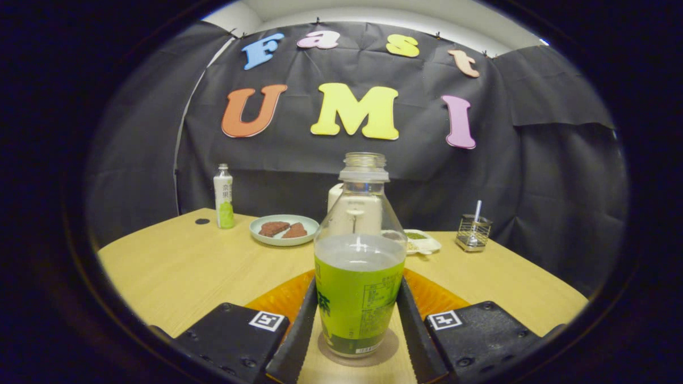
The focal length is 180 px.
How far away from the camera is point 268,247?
16.37 inches

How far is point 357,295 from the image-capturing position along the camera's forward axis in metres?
0.09

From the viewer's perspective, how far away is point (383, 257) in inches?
3.62

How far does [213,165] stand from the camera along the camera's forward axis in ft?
2.19

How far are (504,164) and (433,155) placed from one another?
0.43 m

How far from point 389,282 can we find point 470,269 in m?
0.36

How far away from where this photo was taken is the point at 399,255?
0.10 metres

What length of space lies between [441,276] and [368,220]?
0.32 m

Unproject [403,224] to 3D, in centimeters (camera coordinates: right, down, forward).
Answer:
(24.0, 14.3, 66.7)

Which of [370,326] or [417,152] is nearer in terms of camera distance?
[370,326]

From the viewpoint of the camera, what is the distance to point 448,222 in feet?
2.16

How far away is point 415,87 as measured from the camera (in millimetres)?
643

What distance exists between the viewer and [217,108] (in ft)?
2.15

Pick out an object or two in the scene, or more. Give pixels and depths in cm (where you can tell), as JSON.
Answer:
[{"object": "pale wooden bench", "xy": [173, 268]}, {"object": "round brownish coaster", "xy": [383, 350]}, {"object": "wire mesh holder", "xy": [473, 231]}, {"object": "white cup", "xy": [349, 209], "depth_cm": 10.5}]

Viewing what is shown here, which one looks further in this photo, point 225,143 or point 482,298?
point 225,143

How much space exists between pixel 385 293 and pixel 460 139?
2.625 feet

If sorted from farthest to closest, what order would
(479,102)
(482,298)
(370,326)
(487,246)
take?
(479,102), (487,246), (482,298), (370,326)

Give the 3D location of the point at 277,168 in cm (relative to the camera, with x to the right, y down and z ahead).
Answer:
(-24.7, -10.3, 66.8)
